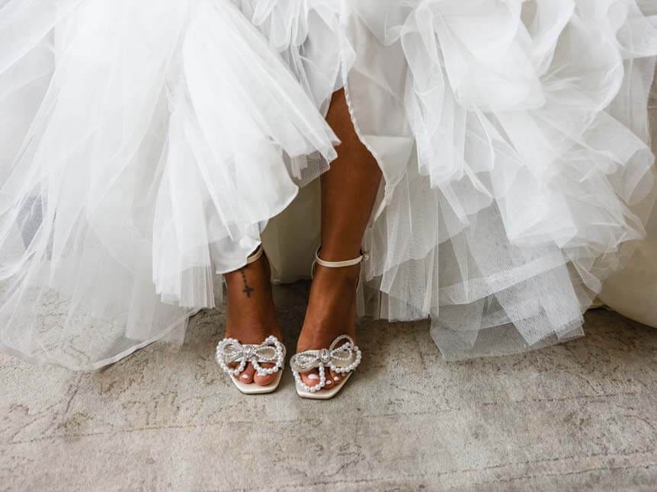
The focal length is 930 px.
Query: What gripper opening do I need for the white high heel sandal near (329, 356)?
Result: 8.5 centimeters
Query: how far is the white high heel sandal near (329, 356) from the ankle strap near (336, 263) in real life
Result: 11.9 centimeters
